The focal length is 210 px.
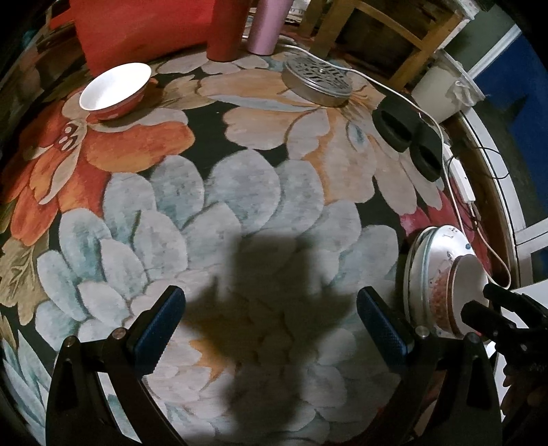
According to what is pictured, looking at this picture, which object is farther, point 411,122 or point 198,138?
point 411,122

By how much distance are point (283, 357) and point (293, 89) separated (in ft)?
1.269

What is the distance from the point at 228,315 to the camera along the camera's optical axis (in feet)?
0.594

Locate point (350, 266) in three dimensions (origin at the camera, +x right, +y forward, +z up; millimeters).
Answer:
(91, 232, -44)

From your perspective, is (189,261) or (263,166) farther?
(263,166)

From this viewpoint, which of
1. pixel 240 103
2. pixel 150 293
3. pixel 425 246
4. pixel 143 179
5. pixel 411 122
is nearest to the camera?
pixel 150 293

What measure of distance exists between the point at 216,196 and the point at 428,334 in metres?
0.211

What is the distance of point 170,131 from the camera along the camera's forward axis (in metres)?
0.221

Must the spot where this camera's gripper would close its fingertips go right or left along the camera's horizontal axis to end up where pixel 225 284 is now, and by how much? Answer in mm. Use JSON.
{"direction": "left", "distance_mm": 45}

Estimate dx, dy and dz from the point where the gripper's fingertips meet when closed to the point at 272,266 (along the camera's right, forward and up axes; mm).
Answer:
(-1, 77, -3)

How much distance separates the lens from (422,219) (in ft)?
0.999

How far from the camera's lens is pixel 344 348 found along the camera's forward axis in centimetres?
19.9

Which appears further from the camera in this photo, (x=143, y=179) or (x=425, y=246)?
(x=425, y=246)

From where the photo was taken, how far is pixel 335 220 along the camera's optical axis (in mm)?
246

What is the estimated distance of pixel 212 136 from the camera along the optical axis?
0.235 m

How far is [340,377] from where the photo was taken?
0.609 ft

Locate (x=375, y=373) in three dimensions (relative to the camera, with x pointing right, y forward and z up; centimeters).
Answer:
(12.9, 19.6, -18.1)

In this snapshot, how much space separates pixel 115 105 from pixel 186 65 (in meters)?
0.183

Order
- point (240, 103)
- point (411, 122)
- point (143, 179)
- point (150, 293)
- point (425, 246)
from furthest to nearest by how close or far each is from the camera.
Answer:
point (411, 122), point (240, 103), point (425, 246), point (143, 179), point (150, 293)

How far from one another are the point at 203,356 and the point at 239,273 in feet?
0.290

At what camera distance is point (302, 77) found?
27.6 cm

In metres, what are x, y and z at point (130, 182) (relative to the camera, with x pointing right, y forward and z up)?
(-0.157, 0.189, 0.051)

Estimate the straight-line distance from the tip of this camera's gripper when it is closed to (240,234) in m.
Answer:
0.090

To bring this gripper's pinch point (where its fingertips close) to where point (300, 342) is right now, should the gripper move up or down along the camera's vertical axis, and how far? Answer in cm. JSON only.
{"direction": "down", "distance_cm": 8.0}

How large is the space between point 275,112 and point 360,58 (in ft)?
1.748

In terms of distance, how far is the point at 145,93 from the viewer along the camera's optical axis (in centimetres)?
22.8

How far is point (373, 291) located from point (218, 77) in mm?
364
